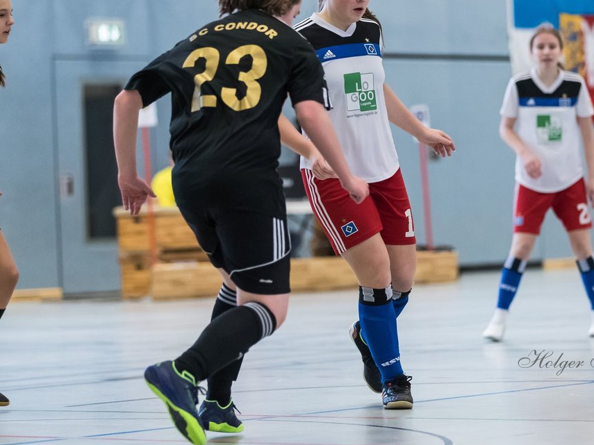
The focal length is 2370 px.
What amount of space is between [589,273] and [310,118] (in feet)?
24.3

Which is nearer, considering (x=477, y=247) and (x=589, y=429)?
(x=589, y=429)

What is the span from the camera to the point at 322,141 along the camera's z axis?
6.83 metres

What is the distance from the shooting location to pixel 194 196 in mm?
6751

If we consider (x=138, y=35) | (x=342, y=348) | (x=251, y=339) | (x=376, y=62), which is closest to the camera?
(x=251, y=339)

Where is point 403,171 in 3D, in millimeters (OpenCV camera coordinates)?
(1433, -684, 31972)

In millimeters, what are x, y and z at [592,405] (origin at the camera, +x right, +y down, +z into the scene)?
(1022, 633, 8200)

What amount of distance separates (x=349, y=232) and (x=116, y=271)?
20931 millimetres

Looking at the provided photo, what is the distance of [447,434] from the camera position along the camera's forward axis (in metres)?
7.16

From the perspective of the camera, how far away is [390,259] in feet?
29.7

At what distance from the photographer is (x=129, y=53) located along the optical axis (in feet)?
95.7

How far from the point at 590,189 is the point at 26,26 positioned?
1487 cm

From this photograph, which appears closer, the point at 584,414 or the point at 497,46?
the point at 584,414

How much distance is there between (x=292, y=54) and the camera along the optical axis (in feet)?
22.6

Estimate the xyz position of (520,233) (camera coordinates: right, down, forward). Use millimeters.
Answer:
(1316, 65, 13942)

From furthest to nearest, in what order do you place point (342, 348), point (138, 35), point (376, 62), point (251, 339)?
point (138, 35) > point (342, 348) > point (376, 62) > point (251, 339)

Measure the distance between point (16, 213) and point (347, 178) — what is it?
70.6ft

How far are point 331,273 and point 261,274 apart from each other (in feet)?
65.2

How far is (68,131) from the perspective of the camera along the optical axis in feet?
93.9

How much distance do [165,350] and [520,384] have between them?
14.9 ft

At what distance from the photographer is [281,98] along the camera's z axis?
696 cm

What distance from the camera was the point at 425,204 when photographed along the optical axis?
105ft

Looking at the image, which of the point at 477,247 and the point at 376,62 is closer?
the point at 376,62
